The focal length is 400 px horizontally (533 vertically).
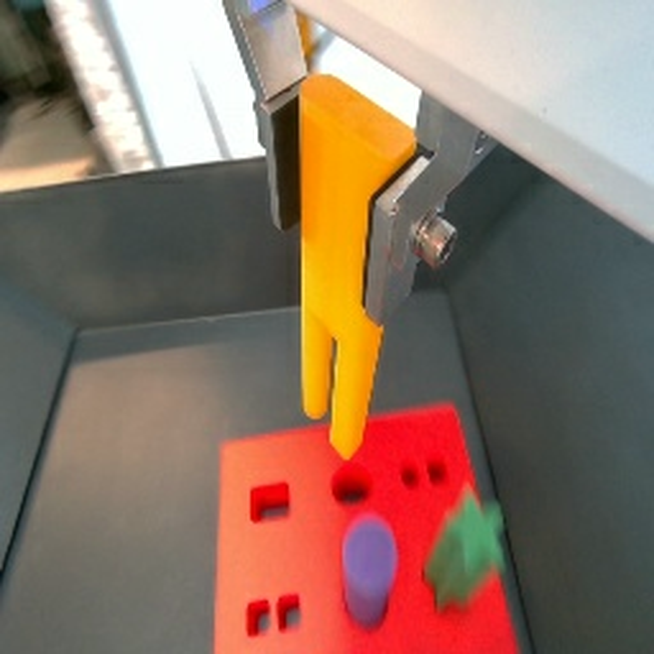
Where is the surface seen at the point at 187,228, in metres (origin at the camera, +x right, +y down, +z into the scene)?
(-0.149, -0.083, 0.450)

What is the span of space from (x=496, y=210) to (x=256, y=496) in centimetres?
35.3

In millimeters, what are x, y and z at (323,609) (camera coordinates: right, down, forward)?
(3, 169, 315)

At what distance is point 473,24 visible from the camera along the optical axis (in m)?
0.068

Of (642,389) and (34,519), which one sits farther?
(34,519)

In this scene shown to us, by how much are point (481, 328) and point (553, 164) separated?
1.357 feet

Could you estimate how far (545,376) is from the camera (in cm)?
37.9

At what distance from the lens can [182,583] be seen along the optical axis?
1.240 ft

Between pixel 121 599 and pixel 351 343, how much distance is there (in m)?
0.346

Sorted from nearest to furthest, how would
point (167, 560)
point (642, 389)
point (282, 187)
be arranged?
point (282, 187)
point (642, 389)
point (167, 560)

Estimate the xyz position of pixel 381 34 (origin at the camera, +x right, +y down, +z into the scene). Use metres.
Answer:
(0.013, -0.044, 0.079)

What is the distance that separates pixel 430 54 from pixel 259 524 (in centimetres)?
33.1

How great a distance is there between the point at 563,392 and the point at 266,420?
0.298 metres

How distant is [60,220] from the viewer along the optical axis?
17.05 inches

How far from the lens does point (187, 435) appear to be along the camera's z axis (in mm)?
448

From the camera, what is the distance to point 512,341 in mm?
417

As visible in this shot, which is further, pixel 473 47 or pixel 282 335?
pixel 282 335

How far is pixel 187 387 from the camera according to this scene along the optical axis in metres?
0.477

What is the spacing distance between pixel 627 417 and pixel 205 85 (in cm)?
49.4

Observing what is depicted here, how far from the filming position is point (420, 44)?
0.241ft

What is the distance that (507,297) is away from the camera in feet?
1.428

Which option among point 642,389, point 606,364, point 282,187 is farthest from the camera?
point 606,364

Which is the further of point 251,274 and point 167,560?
point 251,274
